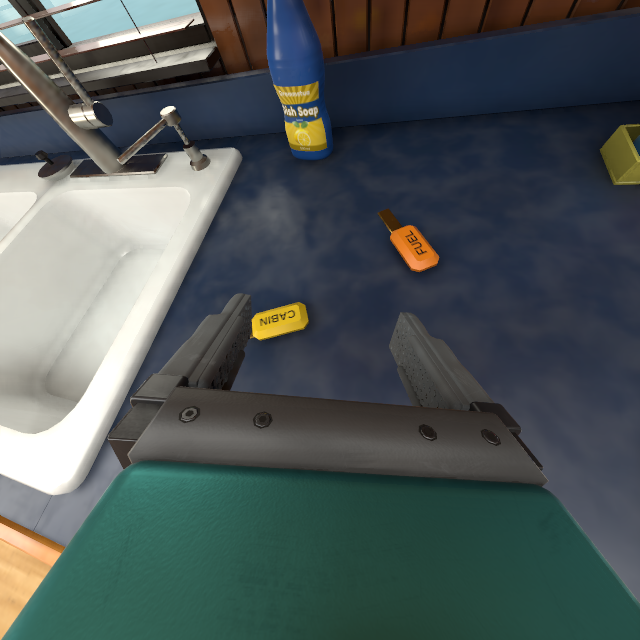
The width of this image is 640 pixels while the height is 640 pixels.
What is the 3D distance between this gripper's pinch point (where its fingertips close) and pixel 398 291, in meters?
0.16

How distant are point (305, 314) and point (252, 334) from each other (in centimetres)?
7.3

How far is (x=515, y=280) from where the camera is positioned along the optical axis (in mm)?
262

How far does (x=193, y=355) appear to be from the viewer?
88mm

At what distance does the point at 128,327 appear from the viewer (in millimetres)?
314

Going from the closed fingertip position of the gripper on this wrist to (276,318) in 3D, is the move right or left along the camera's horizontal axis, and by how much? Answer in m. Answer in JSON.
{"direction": "left", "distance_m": 0.055}

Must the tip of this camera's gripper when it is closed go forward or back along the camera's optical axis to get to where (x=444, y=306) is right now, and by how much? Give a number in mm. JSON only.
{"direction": "forward", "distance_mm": 111}

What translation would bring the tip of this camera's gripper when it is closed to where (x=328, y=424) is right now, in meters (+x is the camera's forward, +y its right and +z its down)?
(-0.094, -0.001, 0.025)

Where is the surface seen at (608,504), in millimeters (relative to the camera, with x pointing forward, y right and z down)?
(178, 222, 142)

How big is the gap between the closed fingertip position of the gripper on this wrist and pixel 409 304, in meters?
0.16

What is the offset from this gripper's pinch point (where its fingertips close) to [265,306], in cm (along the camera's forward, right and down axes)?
(15.4, -7.6, -1.9)

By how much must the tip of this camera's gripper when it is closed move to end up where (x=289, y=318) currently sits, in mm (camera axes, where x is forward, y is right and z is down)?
(120, -39, -3)

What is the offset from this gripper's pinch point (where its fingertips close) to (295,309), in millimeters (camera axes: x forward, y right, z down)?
(123, -32, -14)

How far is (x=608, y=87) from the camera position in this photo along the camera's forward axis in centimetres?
33.2

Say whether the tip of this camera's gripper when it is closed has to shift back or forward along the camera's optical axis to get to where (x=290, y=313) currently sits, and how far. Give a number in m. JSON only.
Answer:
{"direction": "forward", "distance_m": 0.122}

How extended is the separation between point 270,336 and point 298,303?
52 mm

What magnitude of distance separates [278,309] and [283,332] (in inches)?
1.15

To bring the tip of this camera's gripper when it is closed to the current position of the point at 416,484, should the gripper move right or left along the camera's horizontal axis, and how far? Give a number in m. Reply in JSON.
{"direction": "right", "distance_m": 0.017}

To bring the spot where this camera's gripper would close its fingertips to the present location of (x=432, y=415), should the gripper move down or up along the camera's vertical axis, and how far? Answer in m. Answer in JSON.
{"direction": "down", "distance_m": 0.026}

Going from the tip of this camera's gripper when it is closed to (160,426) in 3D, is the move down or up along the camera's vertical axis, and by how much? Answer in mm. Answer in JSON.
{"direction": "down", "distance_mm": 23}
